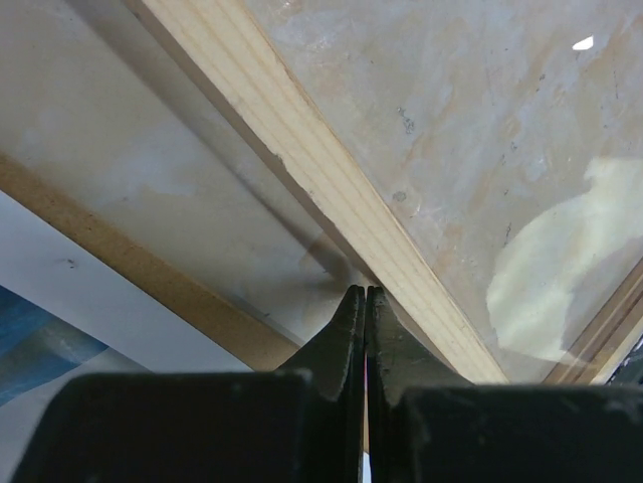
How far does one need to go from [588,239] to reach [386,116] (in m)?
0.161

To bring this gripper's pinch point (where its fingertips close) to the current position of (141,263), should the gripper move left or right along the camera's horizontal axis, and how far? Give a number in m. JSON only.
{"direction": "left", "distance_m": 0.061}

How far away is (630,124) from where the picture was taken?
0.205 metres

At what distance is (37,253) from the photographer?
10.0 cm

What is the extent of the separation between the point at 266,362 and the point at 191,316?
0.107 ft

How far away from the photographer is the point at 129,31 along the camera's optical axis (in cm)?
9.5

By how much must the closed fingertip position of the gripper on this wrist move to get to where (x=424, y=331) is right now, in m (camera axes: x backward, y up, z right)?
(-0.014, -0.015, 0.024)

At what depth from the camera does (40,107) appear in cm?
9.4

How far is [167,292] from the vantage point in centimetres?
12.1

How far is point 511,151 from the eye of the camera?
0.557ft

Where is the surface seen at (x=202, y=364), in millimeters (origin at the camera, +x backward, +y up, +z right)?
(-131, -36, -34)

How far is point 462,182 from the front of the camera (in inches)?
6.39

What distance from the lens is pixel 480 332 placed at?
20.6 cm

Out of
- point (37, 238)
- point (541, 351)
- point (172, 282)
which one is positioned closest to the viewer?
point (37, 238)

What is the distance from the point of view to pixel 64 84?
0.094 metres

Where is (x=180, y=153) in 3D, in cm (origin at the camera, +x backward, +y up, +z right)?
(-10.9, 2.1, -3.4)

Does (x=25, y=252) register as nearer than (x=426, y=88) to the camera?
Yes

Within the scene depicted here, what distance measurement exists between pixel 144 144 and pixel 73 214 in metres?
0.022

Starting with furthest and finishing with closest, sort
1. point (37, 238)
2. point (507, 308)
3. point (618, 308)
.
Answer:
point (618, 308) > point (507, 308) > point (37, 238)

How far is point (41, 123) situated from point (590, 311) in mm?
290

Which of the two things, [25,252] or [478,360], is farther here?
[478,360]

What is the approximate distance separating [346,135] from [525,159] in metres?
0.091

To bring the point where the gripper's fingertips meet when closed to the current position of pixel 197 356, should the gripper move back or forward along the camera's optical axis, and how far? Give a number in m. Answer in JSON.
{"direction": "back", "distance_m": 0.019}

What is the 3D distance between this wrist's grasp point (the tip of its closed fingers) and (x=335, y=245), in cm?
2.2

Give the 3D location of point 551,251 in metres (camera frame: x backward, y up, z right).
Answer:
(-0.211, -0.005, 0.118)

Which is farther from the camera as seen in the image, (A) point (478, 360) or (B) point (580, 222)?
(B) point (580, 222)
